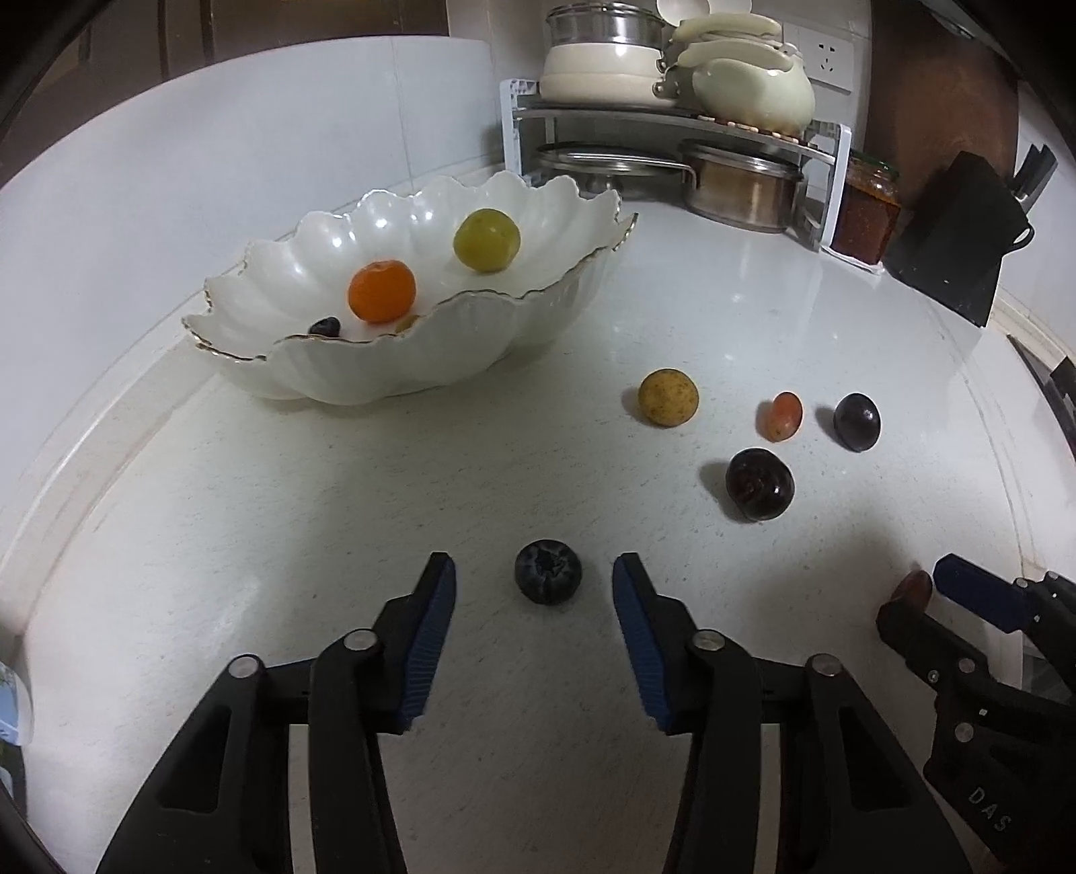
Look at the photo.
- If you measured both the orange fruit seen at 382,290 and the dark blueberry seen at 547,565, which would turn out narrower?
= dark blueberry
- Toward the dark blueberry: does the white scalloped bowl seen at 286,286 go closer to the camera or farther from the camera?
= closer
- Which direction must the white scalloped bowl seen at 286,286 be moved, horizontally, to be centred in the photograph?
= right
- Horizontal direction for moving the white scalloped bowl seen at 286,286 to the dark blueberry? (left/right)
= right
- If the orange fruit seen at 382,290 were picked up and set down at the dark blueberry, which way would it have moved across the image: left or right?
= right
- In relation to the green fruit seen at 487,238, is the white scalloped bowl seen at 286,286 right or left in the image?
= left
